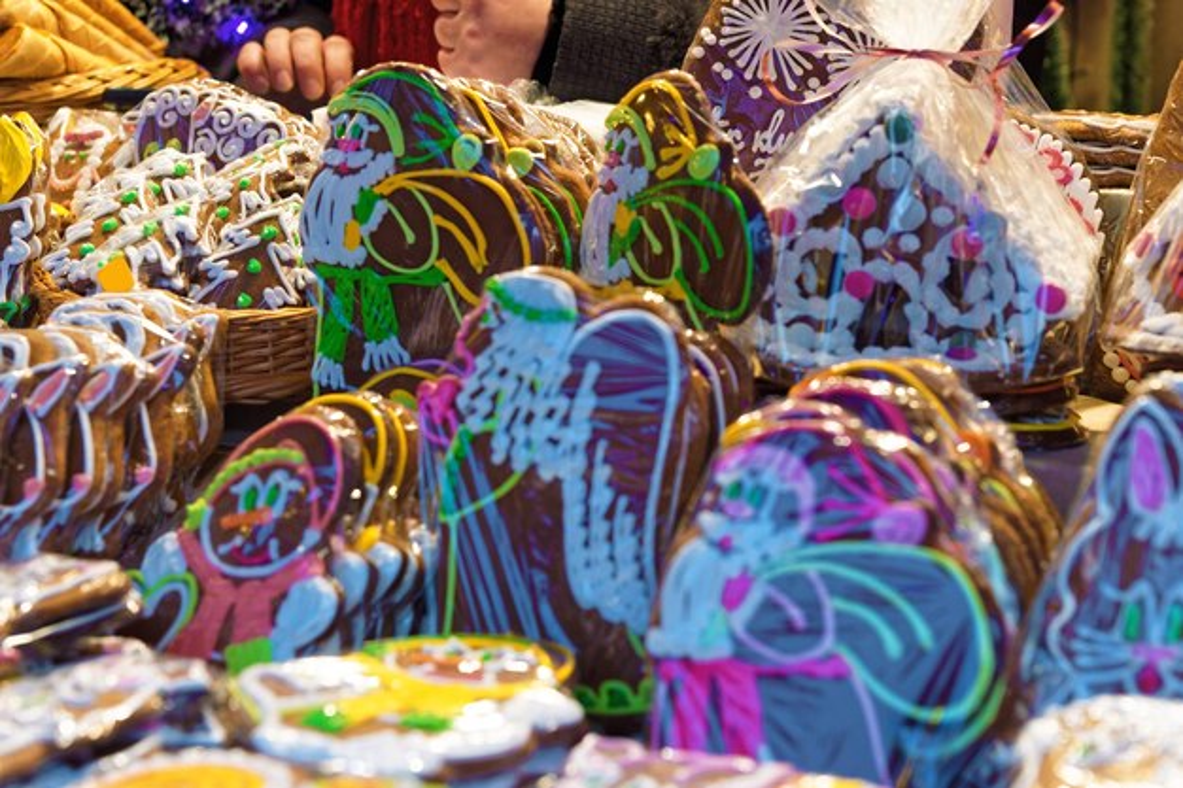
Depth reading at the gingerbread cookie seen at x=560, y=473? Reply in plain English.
42.4 inches.
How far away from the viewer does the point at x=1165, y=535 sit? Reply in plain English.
Close to 37.5 inches.
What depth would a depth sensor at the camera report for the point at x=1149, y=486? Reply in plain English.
I'd estimate 37.6 inches.
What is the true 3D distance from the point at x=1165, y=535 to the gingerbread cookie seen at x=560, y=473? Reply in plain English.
Approximately 10.6 inches.
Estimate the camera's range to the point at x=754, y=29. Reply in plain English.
I'd say 60.2 inches.
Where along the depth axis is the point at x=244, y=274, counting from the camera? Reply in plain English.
Roughly 59.5 inches from the viewpoint.
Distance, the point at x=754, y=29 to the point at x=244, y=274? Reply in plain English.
Approximately 14.0 inches.
